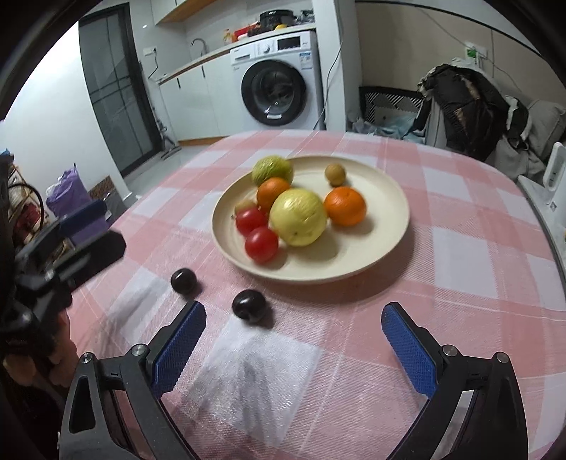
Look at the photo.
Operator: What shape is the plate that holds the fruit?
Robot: Round
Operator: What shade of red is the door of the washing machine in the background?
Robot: It's black, not red
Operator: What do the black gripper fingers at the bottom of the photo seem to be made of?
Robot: Black plastic
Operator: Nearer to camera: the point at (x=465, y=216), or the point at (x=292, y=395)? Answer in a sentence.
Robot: Looking at the point at (x=465, y=216) and the point at (x=292, y=395), what sits nearer the lens is the point at (x=292, y=395).
